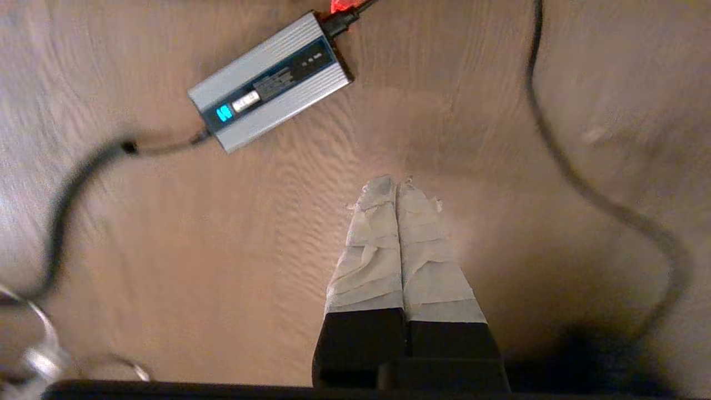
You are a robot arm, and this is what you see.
Tell me the distance from the camera to the point at <631, 333>. Answer in centimetres. -> 66.8 cm
What distance is the point at <306, 88> from the camera at? Answer in centimetres. -> 51.7 cm
Which one is less deep in the scene, the point at <596, 276> or the point at <552, 23>? -> The point at <552, 23>
How much distance separates the camera from the point at <612, 107>? Answer in centimetres. -> 52.8 cm
